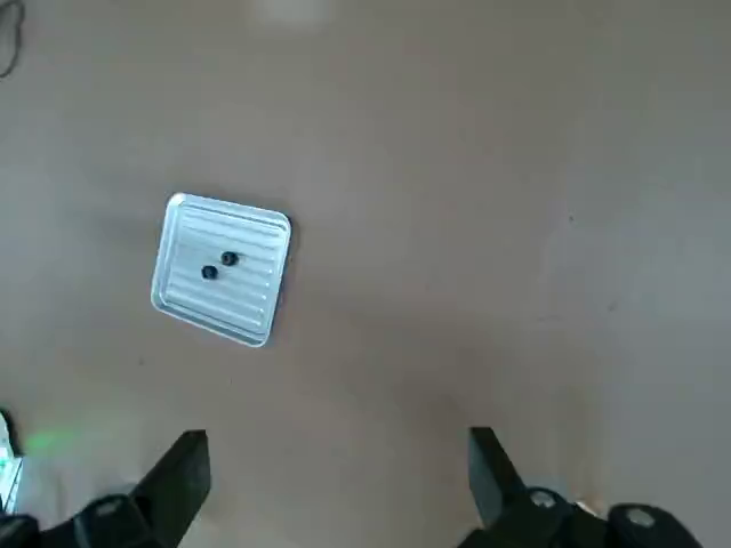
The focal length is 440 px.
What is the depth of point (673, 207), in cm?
43.1
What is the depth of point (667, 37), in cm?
43.9
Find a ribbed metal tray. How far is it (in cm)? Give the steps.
Location: (232, 305)
Opposite edges: (206, 328), (232, 204)
Size in the image = sqrt((232 - 206)^2 + (328 - 204)^2) = 127 px
Actual size: about 19.7 cm
Distance = focal length * actual size / size in the image = 440 * 19.7 / 127 = 68.3 cm
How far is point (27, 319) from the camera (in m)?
0.926
